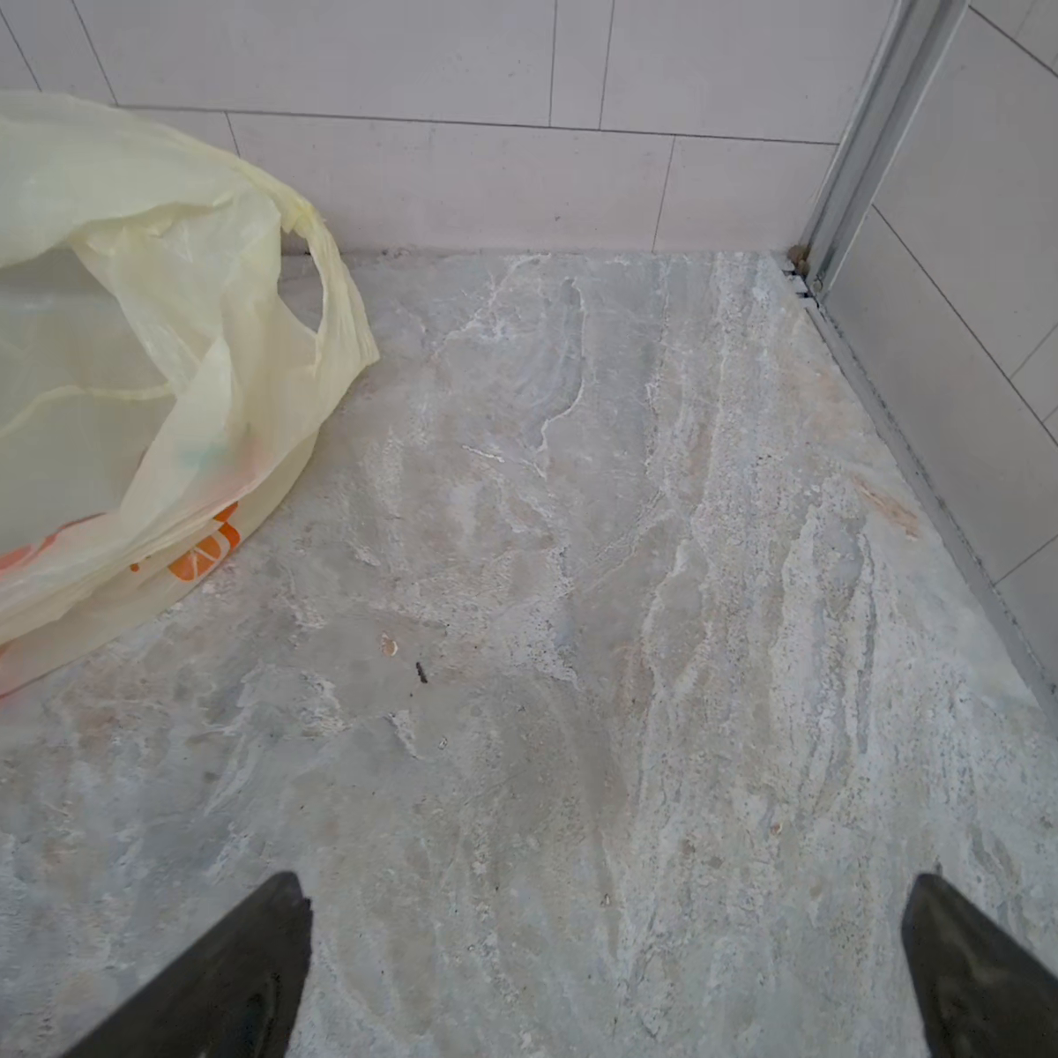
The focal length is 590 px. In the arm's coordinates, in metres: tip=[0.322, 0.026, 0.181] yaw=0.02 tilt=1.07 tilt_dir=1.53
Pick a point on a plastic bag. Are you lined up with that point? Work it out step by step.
Plastic bag: at (13, 384)
Going straight down, the gripper lands at: (541, 967)
Offset right in the image ≈ -0.311 m
Offset up in the image ≈ 0.260 m
Image right, in the arm's axes = (cos(yaw), sin(yaw)) = (cos(0.02), sin(0.02)) = (1.000, 0.020)
Image up, in the arm's axes = (-sin(yaw), cos(yaw)) = (-0.020, 1.000)
Move = offset right * image right + offset up * image up = -0.311 * (1.000, 0.020) + 0.260 * (-0.020, 1.000) = (-0.316, 0.254) m
Target = tip + move = (0.322, 0.026) + (-0.316, 0.254) = (0.006, 0.280) m
Length of the move = sqrt((-0.316)^2 + 0.254^2) = 0.405 m
Lined up (within 0.02 m)? 0.405 >= 0.02, so no
